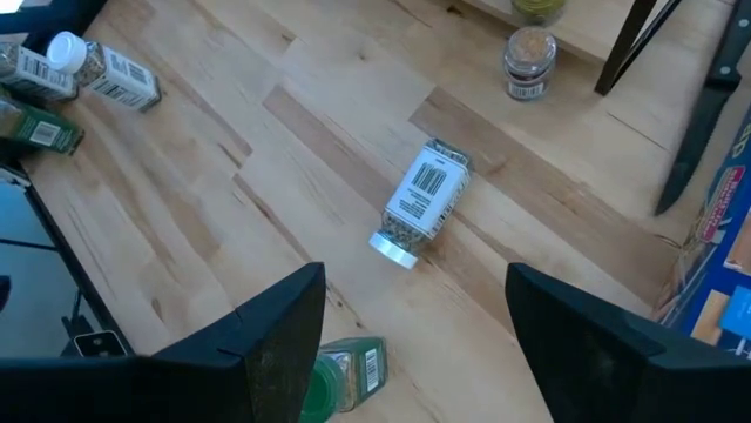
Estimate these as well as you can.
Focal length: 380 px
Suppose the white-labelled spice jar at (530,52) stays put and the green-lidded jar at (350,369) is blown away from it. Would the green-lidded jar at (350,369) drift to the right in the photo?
no
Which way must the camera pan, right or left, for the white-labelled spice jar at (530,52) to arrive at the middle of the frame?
right
